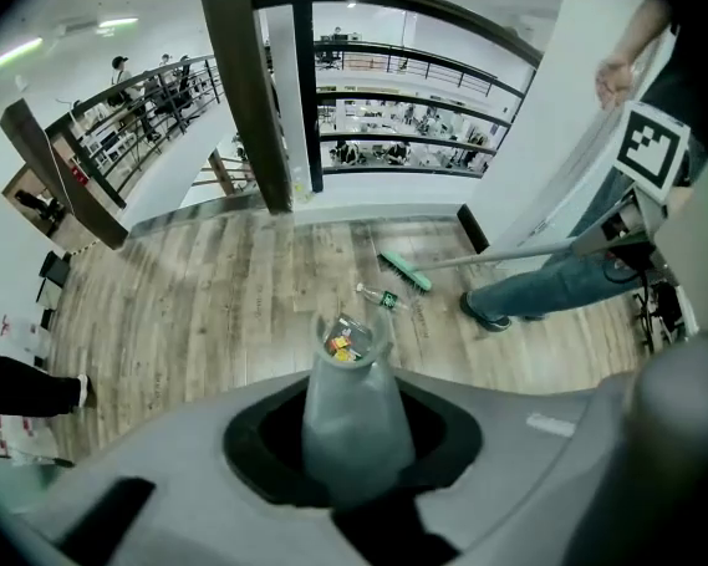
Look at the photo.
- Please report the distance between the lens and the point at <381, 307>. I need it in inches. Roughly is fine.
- approx. 31 inches
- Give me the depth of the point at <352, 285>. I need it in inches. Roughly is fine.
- approx. 32 inches
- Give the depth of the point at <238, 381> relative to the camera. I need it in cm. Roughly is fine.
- approx. 60 centimetres
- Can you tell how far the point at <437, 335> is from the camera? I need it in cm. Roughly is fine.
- approx. 74 centimetres
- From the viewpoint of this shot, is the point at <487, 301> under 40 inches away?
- yes
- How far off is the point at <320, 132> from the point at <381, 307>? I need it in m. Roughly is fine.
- approx. 0.80 metres
